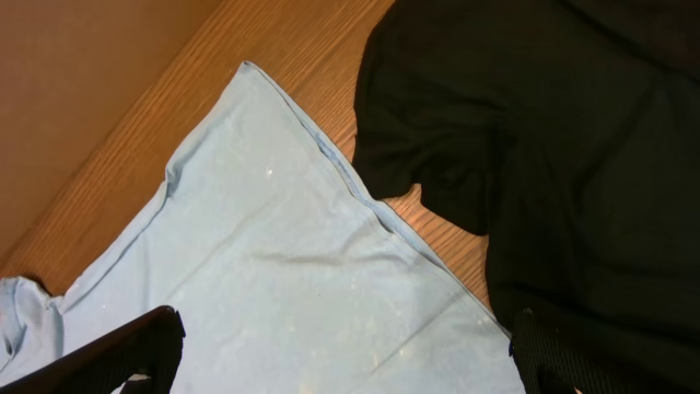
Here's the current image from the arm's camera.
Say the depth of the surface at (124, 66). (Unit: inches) About 17.1in.
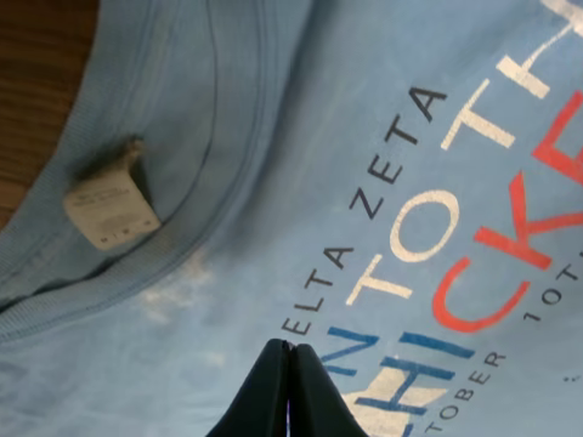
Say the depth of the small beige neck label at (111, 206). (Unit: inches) About 5.9in.
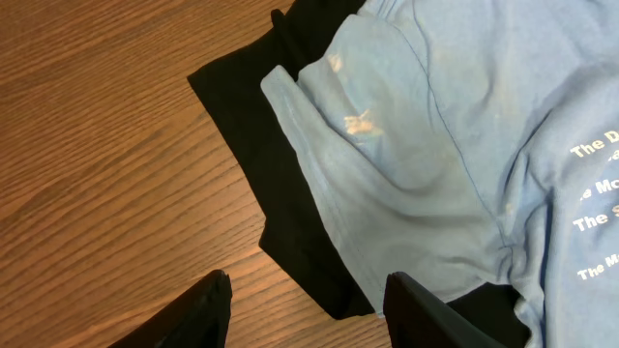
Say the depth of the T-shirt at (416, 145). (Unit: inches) About 8.7in.
